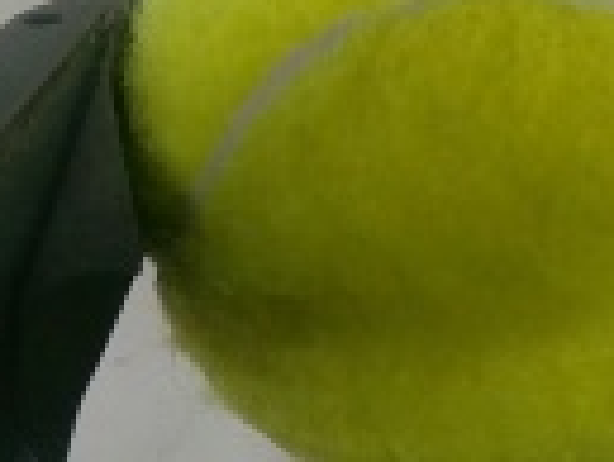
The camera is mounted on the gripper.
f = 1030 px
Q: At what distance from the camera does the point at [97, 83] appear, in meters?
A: Its depth is about 0.097 m.
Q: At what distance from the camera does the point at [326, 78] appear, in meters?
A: Its depth is about 0.079 m.
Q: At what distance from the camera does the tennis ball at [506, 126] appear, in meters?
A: Its depth is about 0.076 m.
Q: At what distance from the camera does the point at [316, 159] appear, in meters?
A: Its depth is about 0.082 m.
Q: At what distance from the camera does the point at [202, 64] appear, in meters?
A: Its depth is about 0.087 m.
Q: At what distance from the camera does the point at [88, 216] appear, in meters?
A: Its depth is about 0.092 m.
